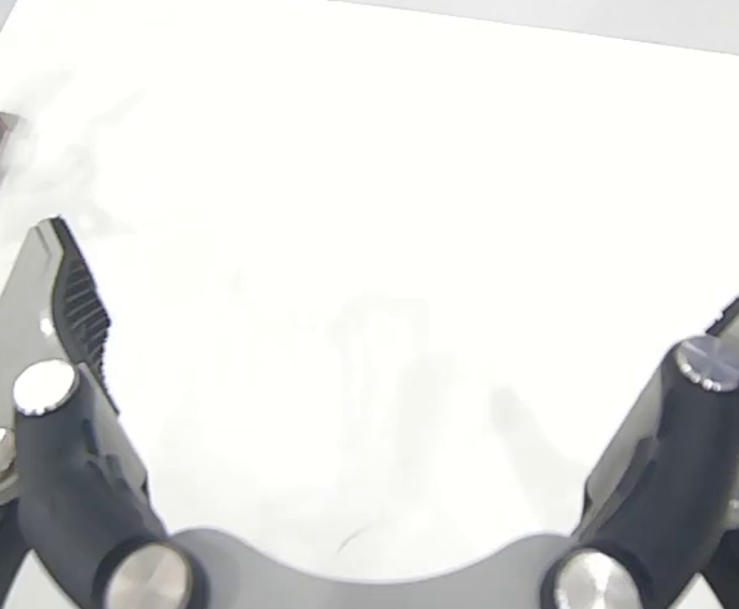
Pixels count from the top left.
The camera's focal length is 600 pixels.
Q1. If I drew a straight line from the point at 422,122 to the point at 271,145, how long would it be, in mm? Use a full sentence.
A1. Measured point to point, the point at 422,122 and the point at 271,145 are 119 millimetres apart.

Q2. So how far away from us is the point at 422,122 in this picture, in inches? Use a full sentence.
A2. Measured from the camera, the point at 422,122 is 13.7 inches away.

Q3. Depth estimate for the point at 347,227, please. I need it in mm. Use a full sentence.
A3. The z-distance from the camera to the point at 347,227 is 367 millimetres.

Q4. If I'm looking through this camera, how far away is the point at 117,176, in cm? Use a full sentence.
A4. From the viewpoint of this photo, the point at 117,176 is 49.4 centimetres away.

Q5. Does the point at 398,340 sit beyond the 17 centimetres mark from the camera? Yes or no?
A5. yes

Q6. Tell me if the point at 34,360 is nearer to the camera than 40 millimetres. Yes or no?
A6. no

